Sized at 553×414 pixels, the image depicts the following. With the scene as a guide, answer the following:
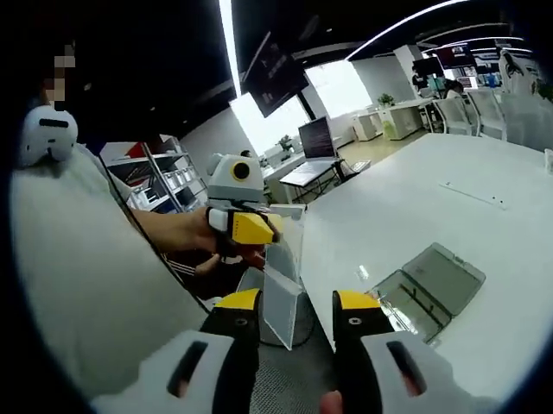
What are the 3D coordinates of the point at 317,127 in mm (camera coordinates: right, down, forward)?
(153, -467, 945)

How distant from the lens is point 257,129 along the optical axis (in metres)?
4.236

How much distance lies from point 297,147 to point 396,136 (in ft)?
7.894

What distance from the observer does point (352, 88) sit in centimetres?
433.4

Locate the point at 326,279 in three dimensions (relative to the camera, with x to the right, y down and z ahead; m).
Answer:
(0.093, 0.183, 0.445)

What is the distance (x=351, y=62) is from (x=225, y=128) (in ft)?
14.128

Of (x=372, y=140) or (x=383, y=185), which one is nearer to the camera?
(x=383, y=185)

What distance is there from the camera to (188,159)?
3.054m

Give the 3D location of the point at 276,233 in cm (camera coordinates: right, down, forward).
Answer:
(-1.1, 1.7, 13.5)

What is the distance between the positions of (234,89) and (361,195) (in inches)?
168.42

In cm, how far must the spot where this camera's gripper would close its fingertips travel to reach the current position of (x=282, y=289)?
2.2

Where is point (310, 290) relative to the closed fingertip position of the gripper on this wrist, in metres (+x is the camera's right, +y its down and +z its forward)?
(0.041, 0.153, 0.311)

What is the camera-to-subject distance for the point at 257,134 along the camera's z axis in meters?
4.277

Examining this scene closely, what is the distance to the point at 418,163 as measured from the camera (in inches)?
27.16

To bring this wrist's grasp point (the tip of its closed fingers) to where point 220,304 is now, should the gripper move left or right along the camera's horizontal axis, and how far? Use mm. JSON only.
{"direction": "left", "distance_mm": 48}

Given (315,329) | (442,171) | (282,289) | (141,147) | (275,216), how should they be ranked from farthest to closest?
1. (141,147)
2. (442,171)
3. (315,329)
4. (275,216)
5. (282,289)

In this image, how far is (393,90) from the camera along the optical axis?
14.220ft

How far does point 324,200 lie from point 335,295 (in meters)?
0.776

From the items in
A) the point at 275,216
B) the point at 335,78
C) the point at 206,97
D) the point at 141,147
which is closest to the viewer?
the point at 275,216

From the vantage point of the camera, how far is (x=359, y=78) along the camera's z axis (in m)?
4.220

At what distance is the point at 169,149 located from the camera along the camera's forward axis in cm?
242.9

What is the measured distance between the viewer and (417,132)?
3289 millimetres

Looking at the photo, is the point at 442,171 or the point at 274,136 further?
the point at 274,136

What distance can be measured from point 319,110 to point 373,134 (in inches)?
65.12

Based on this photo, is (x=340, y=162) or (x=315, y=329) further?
(x=340, y=162)

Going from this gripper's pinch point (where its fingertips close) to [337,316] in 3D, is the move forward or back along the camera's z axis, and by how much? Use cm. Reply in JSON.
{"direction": "back", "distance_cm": 4.5}

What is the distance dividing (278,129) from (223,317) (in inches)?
186.07
